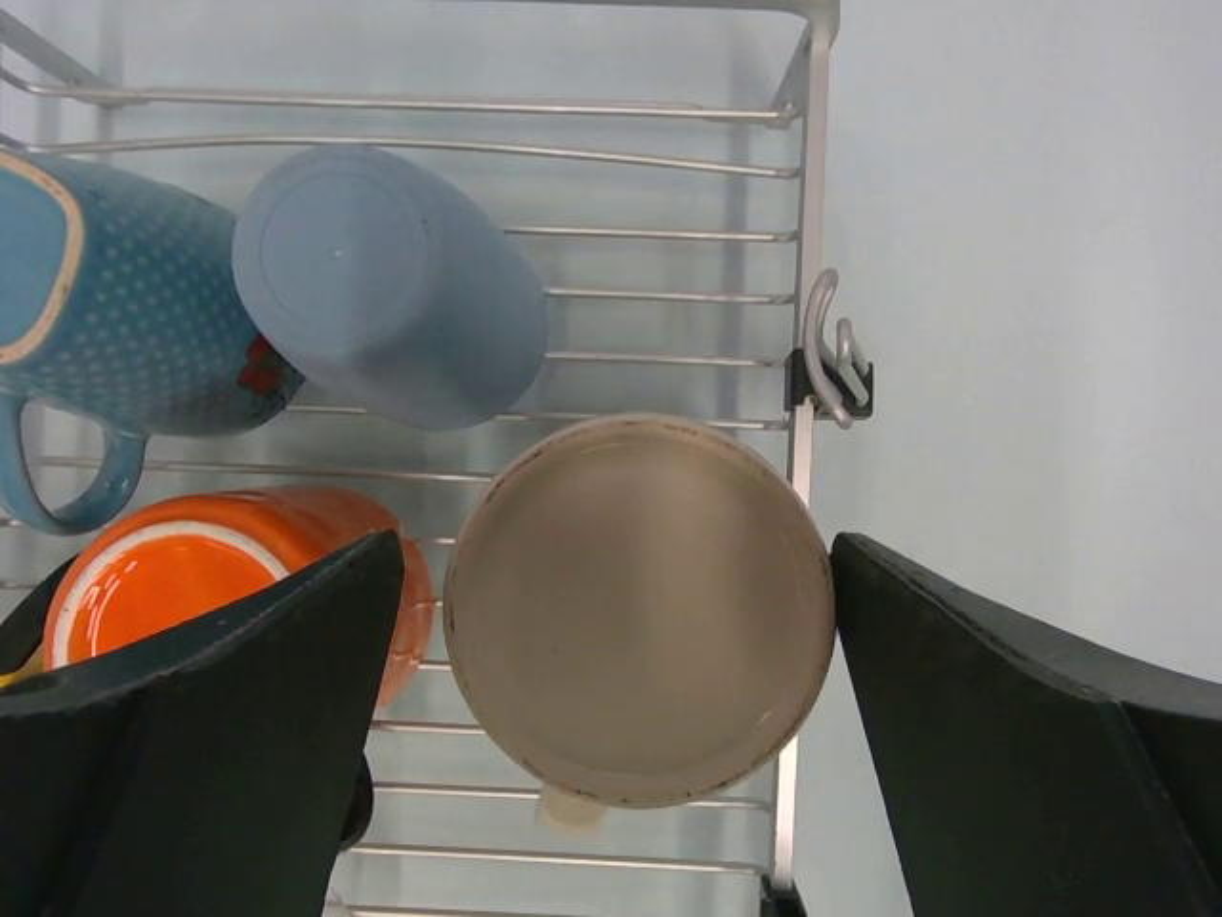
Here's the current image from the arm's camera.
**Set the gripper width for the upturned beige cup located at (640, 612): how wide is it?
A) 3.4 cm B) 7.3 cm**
B

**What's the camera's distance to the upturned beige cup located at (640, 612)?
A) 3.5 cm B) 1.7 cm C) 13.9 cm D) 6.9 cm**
C

